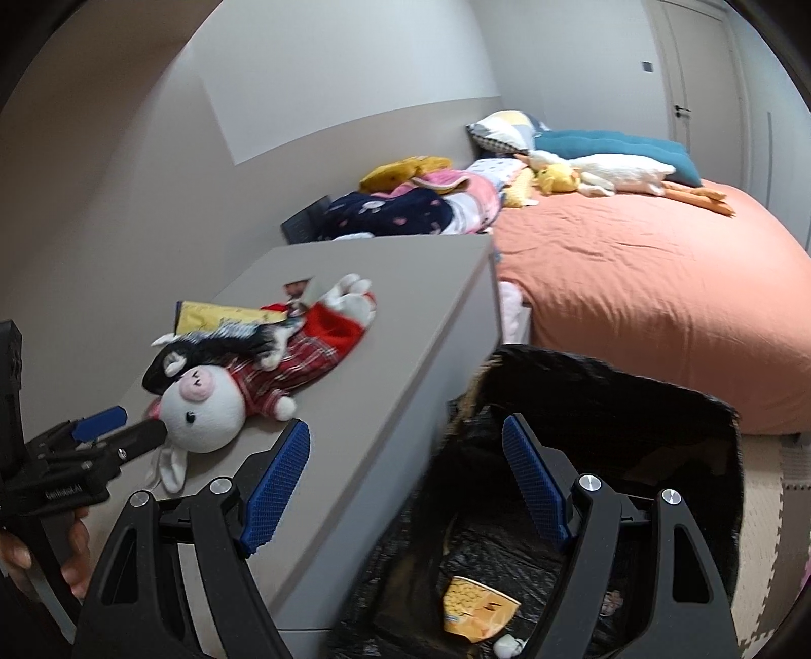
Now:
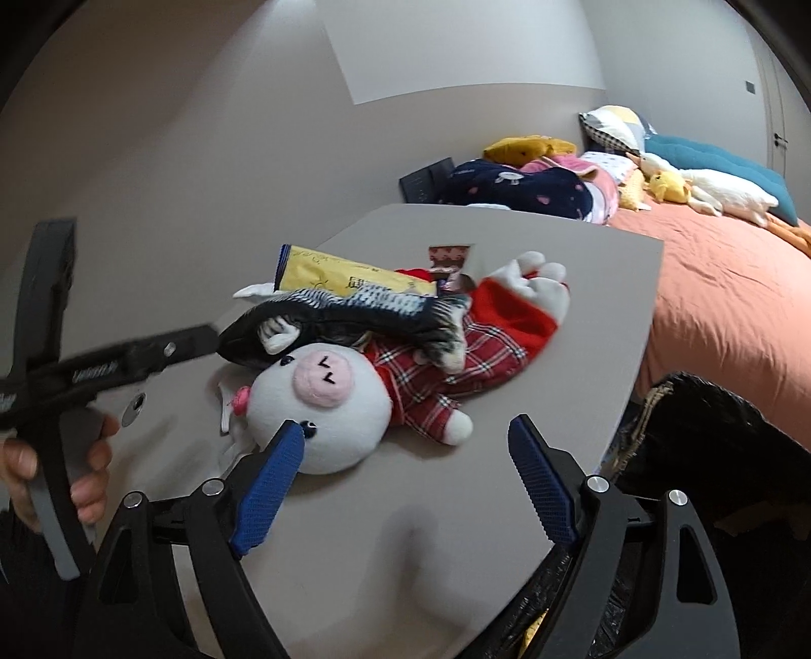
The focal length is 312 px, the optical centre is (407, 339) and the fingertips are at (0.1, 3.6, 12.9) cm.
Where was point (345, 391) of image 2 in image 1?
[208, 389]
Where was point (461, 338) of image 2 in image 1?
[280, 347]
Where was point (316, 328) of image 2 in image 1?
[195, 356]
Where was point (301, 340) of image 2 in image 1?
[188, 365]
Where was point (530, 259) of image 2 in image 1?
[347, 280]
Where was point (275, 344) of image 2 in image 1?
[171, 369]
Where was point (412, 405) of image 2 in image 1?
[257, 398]
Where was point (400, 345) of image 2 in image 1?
[247, 359]
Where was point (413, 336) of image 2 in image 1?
[249, 351]
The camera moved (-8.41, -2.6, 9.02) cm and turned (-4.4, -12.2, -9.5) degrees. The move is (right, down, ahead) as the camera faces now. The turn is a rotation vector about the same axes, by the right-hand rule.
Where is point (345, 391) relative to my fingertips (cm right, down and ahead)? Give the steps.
Match in image 1: (208, 389)
Lens distortion: too large to triangulate
Depth by eye ≈ 15.0 cm
Right of the camera = (x - centre x) · depth / focal length = (345 - 407) · 15.0 / 312 = -3.0 cm
Down from the camera = (y - centre y) · depth / focal length = (391 - 339) · 15.0 / 312 = 2.5 cm
From the fingertips = (right, down, depth) - fingertips = (-3.0, 2.5, 15.0) - (0.1, 3.6, 12.9) = (-3.1, -1.1, 2.1) cm
Is that point where the fingertips would close? no
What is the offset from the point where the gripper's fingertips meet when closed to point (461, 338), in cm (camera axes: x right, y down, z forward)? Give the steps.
Match in image 1: (280, 347)
Lens distortion: too large to triangulate
Depth by eye ≈ 18.0 cm
Right of the camera = (x - centre x) · depth / focal length = (461 - 407) · 18.0 / 312 = 3.1 cm
Down from the camera = (y - centre y) · depth / focal length = (338 - 339) · 18.0 / 312 = -0.1 cm
From the fingertips = (right, down, depth) - fingertips = (3.1, -0.1, 18.0) - (0.1, 3.6, 12.9) = (3.0, -3.7, 5.1) cm
Is that point where the fingertips would close? no
